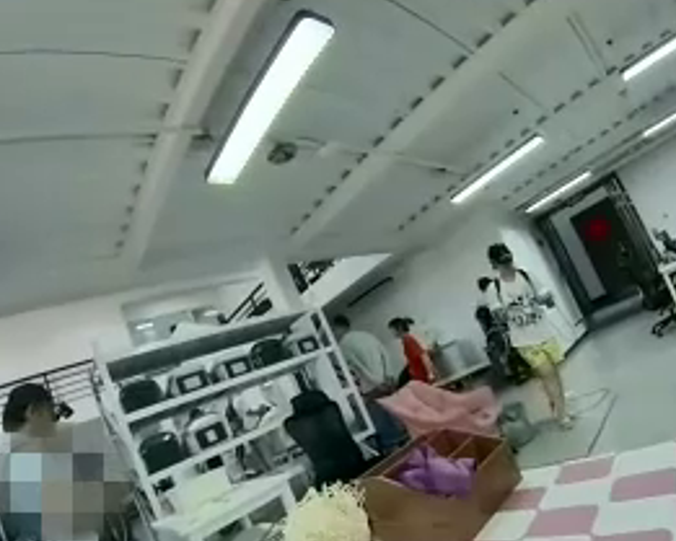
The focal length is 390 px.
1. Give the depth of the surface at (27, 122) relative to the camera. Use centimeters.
Around 179 centimeters.
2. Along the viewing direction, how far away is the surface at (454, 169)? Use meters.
I'd estimate 4.73 meters.
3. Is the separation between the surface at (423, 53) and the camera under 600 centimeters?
yes
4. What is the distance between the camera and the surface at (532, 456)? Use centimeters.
Close to 253 centimeters.
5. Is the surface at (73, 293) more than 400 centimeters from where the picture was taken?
no
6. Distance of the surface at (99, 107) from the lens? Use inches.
Looks like 79 inches.
